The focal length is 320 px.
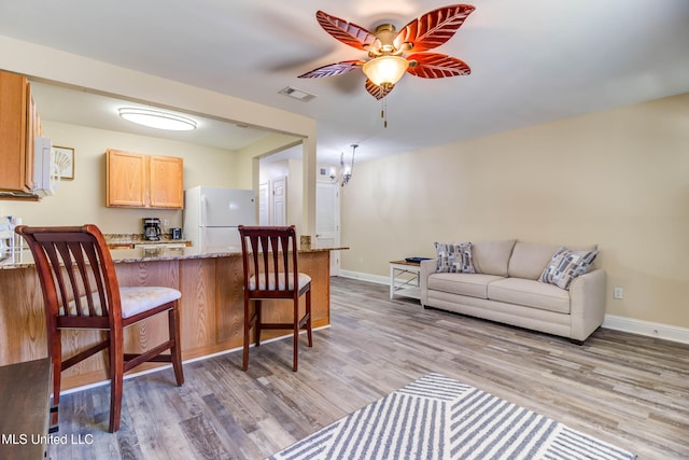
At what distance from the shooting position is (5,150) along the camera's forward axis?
1848 mm

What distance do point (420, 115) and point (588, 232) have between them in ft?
7.54

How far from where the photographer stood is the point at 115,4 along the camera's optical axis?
185 centimetres

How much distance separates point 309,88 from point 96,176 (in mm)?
3348

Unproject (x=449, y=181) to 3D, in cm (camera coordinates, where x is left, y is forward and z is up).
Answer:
(-163, 493, 75)

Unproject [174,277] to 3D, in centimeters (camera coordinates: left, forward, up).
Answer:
(131, 247, -37)

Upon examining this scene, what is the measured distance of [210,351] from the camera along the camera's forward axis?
2.62 m

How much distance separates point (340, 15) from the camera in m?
1.99

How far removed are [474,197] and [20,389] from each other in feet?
15.6

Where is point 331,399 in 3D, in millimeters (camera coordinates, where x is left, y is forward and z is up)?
(85, 2008, -1065)

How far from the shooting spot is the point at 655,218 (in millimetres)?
3188

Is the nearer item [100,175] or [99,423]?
[99,423]

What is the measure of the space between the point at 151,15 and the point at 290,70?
101 centimetres

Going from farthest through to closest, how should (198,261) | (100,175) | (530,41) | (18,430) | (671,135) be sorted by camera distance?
(100,175) > (671,135) > (198,261) > (530,41) > (18,430)

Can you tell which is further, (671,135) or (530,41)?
(671,135)

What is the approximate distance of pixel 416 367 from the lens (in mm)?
2455

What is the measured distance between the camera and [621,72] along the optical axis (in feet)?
8.61

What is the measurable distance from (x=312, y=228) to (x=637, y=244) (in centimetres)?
343

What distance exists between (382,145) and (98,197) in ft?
13.5

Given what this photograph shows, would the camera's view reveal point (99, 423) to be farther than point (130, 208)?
No

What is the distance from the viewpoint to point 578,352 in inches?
109

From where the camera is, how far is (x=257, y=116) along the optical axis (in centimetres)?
336

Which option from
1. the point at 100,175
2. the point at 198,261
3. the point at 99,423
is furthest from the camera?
the point at 100,175
